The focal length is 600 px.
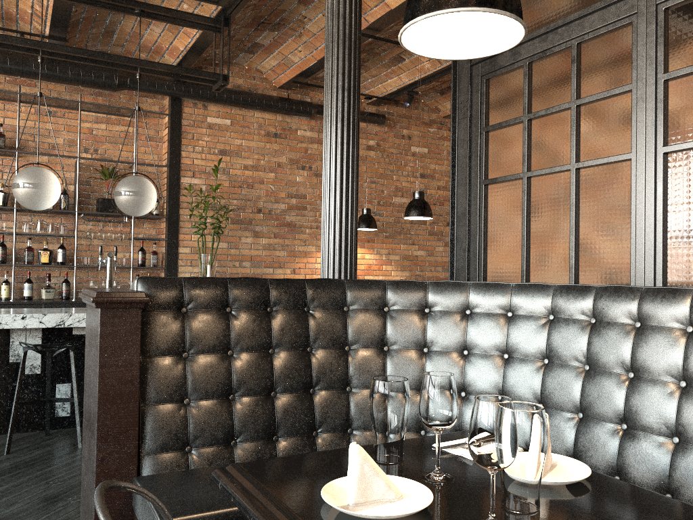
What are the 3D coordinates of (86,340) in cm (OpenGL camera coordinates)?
(-105, -32, -242)

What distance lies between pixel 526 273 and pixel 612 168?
692mm

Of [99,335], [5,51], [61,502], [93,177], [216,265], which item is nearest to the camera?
[99,335]

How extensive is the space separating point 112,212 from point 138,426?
489 centimetres

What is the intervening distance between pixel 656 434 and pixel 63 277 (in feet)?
20.3

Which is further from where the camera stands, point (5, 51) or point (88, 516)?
point (5, 51)

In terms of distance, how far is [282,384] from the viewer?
2.47 metres

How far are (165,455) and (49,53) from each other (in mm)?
3888

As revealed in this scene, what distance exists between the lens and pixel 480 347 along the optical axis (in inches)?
99.3

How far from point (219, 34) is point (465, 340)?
444 centimetres

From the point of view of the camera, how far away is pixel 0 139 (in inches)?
238

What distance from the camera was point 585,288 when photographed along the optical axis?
89.7 inches

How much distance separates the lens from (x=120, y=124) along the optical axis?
684 cm

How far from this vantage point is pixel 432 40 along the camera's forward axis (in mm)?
1509

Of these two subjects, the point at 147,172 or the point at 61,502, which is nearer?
the point at 61,502

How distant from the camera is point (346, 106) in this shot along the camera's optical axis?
320cm

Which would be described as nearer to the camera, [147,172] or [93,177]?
[93,177]

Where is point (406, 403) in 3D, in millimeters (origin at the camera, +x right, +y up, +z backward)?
(150, -359, -1505)

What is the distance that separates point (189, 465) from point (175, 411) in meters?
0.21

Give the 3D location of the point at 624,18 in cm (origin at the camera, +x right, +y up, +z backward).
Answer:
(123, 106, -264)

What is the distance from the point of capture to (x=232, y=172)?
23.1 feet

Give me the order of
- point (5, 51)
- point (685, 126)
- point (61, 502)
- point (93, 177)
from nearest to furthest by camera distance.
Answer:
point (685, 126) < point (61, 502) < point (5, 51) < point (93, 177)

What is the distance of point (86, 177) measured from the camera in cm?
667
